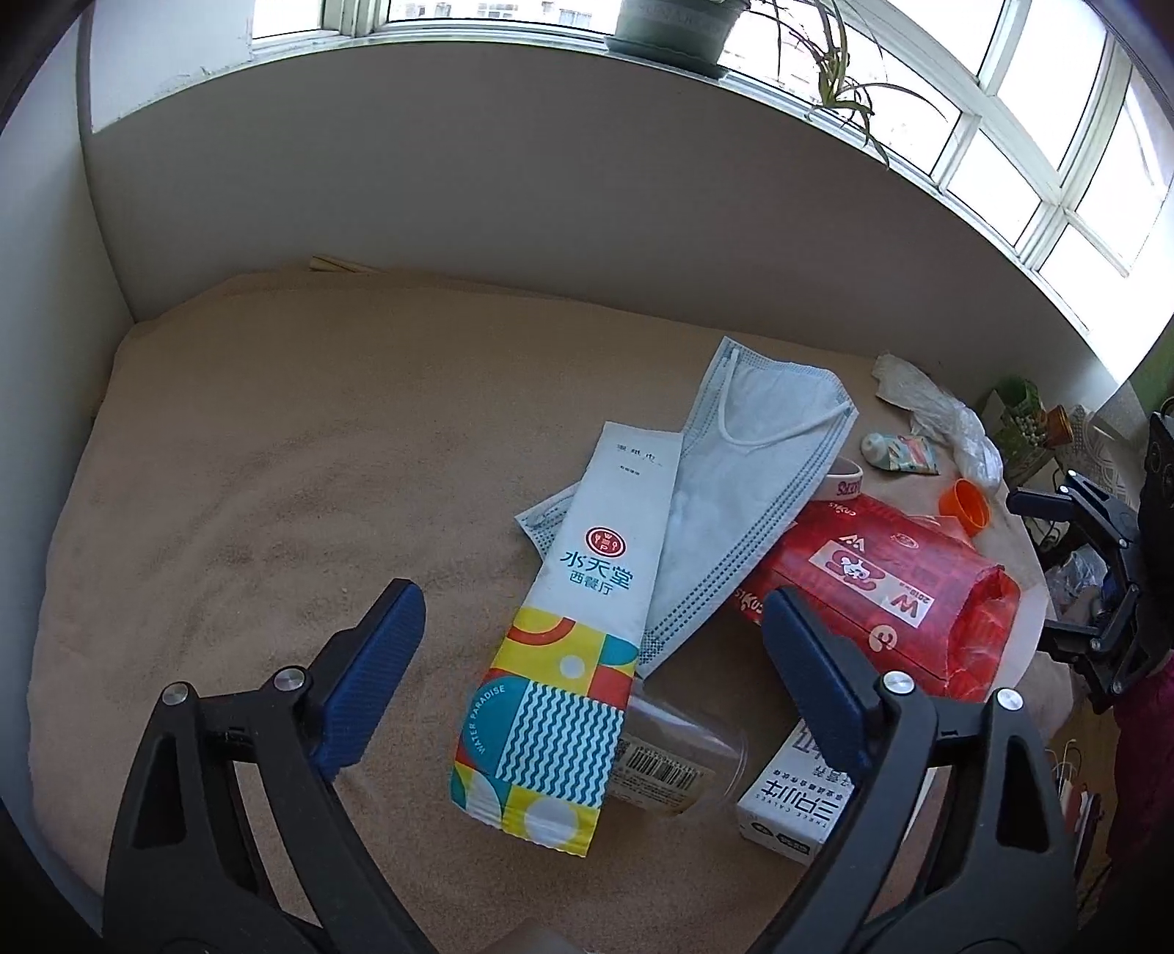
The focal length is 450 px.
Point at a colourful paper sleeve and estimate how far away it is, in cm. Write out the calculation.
Location: (577, 632)
Endpoints: (513, 616), (639, 648)
Span in pixels = sqrt((639 - 513)^2 + (648 - 616)^2) = 130 px
Real span: about 4.0 cm
Depth = focal length * real span / span in pixels = 450 * 4.0 / 130 = 13.8 cm
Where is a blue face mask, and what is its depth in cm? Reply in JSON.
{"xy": [742, 470], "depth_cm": 19.6}
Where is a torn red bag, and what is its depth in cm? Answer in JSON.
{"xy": [881, 588], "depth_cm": 14.2}
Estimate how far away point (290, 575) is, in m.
0.168
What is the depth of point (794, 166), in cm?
25.3
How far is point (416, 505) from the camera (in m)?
0.202
